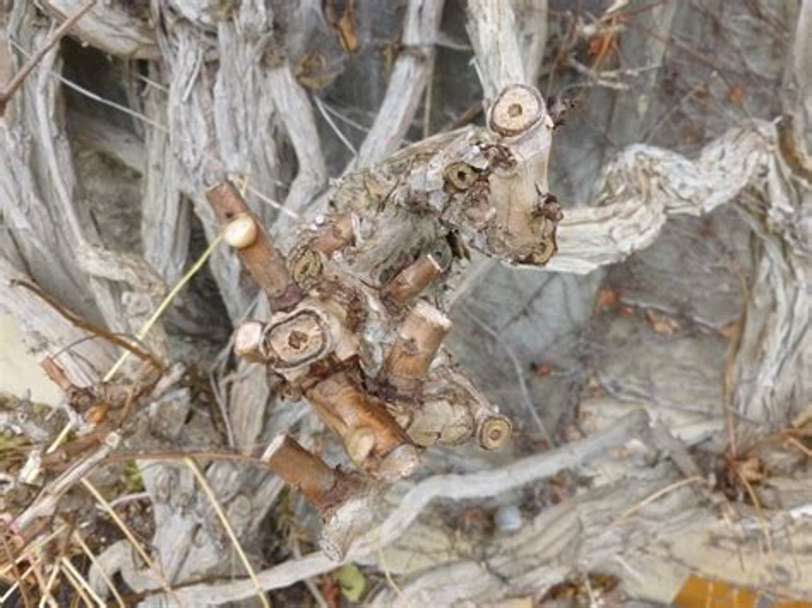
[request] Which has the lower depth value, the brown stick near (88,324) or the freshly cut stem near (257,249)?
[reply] That would be the freshly cut stem.
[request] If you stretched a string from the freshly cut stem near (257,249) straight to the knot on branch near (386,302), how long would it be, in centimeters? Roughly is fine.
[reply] Looks like 4 centimeters.
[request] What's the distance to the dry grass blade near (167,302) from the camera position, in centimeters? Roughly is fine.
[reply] Depth: 51 centimeters.
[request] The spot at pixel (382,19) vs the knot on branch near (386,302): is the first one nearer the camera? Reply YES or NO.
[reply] NO
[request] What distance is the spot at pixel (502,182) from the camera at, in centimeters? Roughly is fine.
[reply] About 40 centimeters from the camera.
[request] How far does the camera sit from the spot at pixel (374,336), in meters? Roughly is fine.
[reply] The depth is 0.41 meters.
